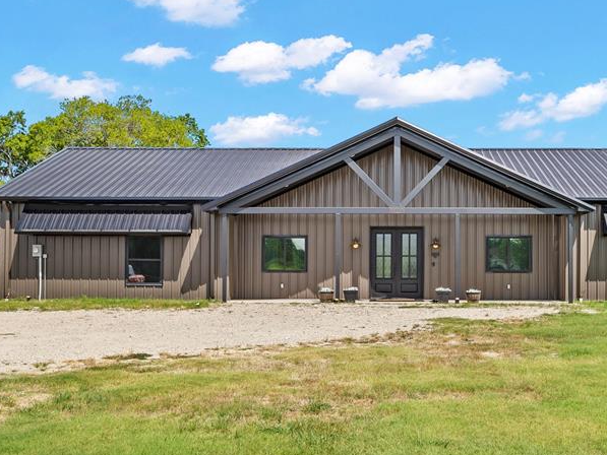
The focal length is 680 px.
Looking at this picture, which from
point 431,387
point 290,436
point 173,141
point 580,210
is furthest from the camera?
point 173,141

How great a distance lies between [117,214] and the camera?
2161 centimetres

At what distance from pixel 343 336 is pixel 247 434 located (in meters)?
6.72

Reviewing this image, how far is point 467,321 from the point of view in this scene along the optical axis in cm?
1482

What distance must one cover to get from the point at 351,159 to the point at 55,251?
9619 mm

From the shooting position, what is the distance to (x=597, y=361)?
9531 mm

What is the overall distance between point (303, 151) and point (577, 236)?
10.5 meters

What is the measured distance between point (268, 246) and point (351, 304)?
3427 millimetres

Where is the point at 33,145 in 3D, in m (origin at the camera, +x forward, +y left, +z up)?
(44.35, 16.67, 5.15)

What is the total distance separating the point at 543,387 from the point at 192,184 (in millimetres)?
16441

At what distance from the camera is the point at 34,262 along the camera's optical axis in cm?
2222

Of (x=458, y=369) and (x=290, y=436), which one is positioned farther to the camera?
(x=458, y=369)

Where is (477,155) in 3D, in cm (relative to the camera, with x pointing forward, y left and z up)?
(1924, -502, 206)

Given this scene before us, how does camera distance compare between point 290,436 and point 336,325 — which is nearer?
point 290,436

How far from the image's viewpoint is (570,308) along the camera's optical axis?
1762 centimetres

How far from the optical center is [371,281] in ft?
68.4

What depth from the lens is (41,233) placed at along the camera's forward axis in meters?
21.8

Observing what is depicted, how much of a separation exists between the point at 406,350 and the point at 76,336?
6.49 meters

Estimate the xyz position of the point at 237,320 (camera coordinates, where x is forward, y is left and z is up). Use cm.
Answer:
(1613, 149, -213)

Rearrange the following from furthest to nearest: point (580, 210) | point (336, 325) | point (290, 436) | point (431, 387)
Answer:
point (580, 210) → point (336, 325) → point (431, 387) → point (290, 436)

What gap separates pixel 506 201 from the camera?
66.2 feet

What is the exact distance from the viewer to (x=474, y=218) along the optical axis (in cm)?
2053
